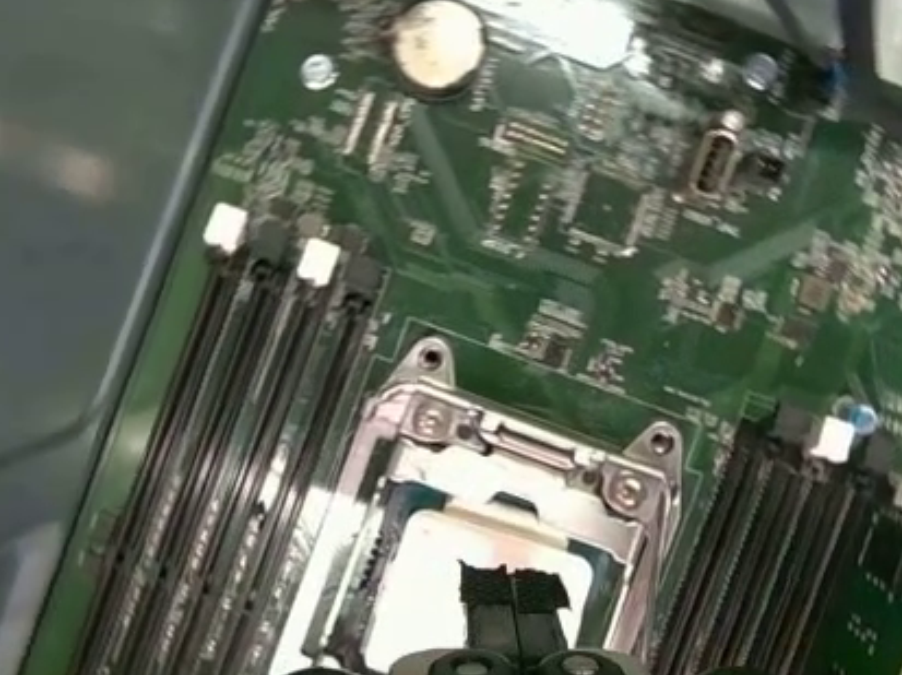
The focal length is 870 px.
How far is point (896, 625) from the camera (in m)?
0.172
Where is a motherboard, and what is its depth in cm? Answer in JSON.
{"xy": [553, 285], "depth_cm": 19.9}
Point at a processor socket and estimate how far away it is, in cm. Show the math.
Pixel: (455, 481)
Edges: (335, 499), (650, 609)
Span in the image = √((650 − 335)² + (609 − 499)²) = 334 px
True span ≈ 7.6 cm
Distance from the camera = focal length × true span ÷ span in the image = 870 × 7.6 ÷ 334 = 19.8 cm
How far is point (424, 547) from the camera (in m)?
0.190
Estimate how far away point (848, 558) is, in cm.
19.4
